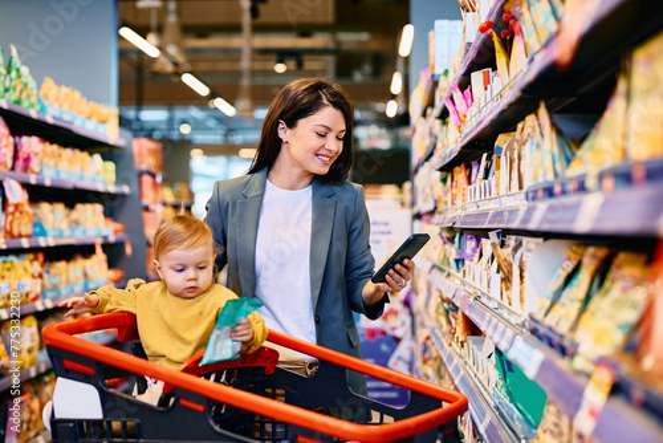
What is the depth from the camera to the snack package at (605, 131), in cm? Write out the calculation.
Opposite edges: (625, 75), (569, 175)
Physical size across the line of sight ≈ 20.5 cm
Size in pixels = √((625 - 569)² + (175 - 75)²) = 115 px
Focal length ≈ 590 px
Depth = focal length · physical size / size in pixels = 590 · 20.5 / 115 = 105.2 cm
